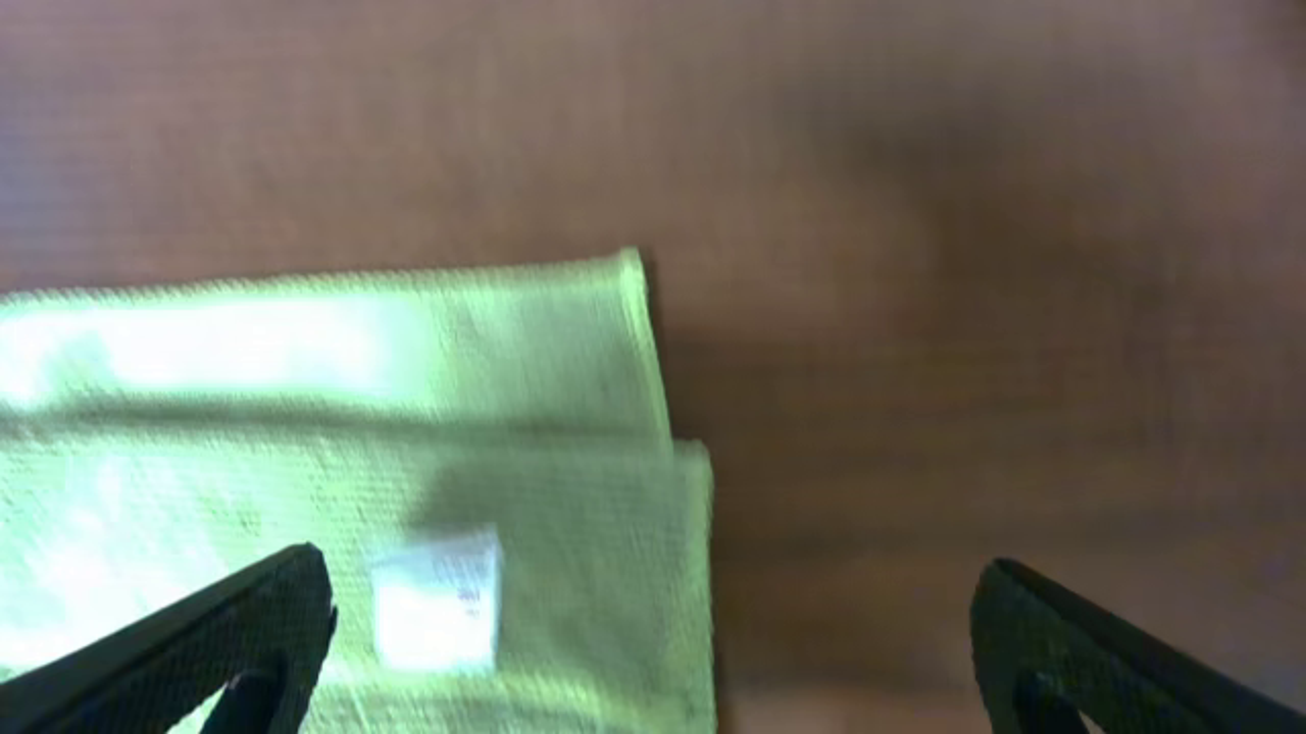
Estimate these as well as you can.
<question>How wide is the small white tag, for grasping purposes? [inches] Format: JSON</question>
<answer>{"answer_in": 1.0}</answer>
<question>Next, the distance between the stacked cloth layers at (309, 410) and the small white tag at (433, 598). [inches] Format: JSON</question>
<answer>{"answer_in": 2.0}</answer>
